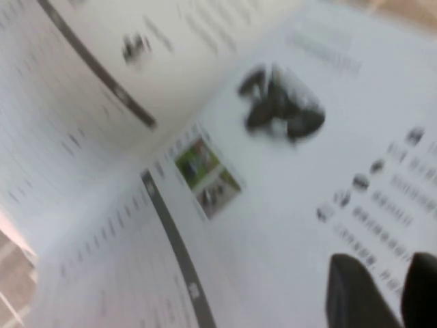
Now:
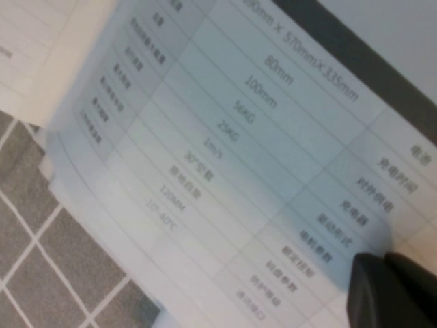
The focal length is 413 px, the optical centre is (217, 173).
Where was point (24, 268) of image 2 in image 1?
out of view
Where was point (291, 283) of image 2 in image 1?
out of view
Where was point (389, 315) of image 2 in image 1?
on the gripper
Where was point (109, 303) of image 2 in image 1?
out of view
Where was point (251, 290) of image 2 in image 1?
out of view
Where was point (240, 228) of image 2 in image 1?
out of view
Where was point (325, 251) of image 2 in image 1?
out of view
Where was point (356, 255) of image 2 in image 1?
on the gripper
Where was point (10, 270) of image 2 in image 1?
out of view
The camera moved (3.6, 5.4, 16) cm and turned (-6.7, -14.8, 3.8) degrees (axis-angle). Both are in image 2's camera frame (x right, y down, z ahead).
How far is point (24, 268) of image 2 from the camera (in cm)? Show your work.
Same point in image 1: out of view, so can't triangulate
Estimated depth: about 21.5 cm
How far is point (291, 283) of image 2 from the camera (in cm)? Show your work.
Same point in image 1: out of view, so can't triangulate
Estimated depth: about 13.3 cm
